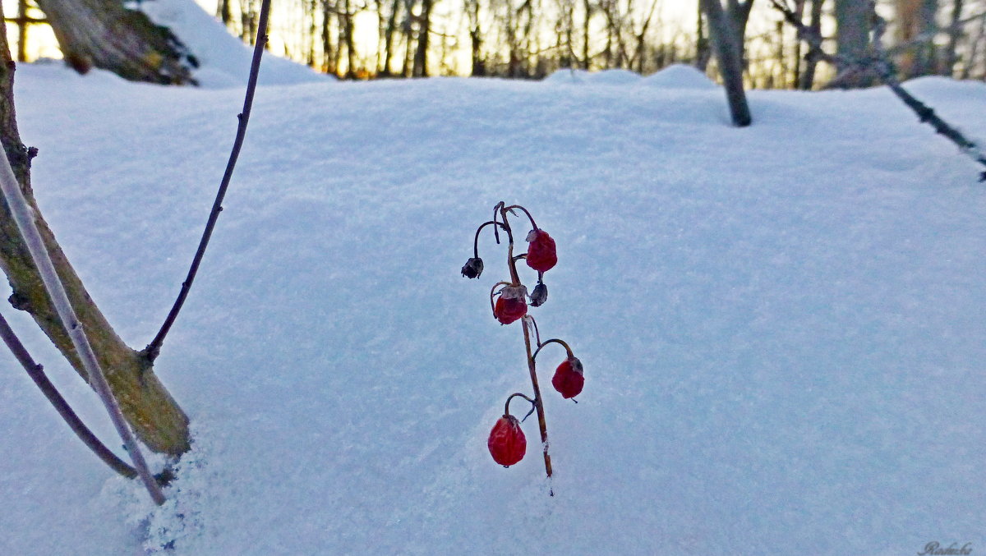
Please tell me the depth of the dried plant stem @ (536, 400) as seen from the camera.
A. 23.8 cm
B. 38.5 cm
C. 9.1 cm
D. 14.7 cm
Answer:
D.
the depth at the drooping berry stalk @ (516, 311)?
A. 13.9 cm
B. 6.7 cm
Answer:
A.
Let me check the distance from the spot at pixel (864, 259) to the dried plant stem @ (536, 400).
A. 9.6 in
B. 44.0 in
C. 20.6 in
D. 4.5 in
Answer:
D.
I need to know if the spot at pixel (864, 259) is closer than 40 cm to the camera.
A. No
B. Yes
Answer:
B.
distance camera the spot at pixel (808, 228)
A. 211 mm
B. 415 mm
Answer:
A.
